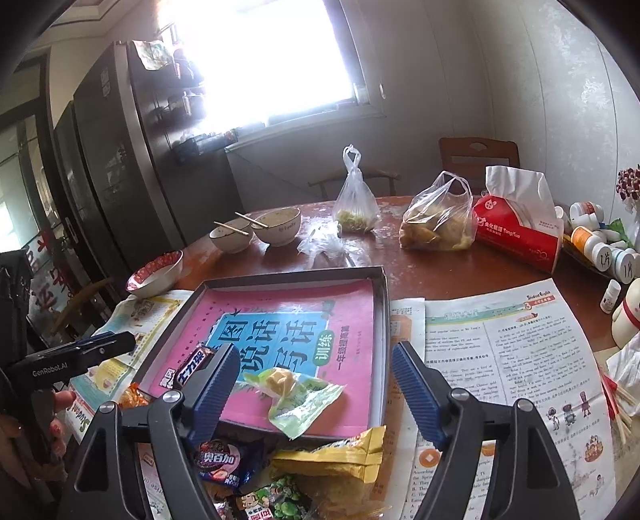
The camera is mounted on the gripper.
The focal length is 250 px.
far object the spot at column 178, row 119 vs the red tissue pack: the spot at column 178, row 119
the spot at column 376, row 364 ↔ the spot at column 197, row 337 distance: 0.257 m
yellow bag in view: yes
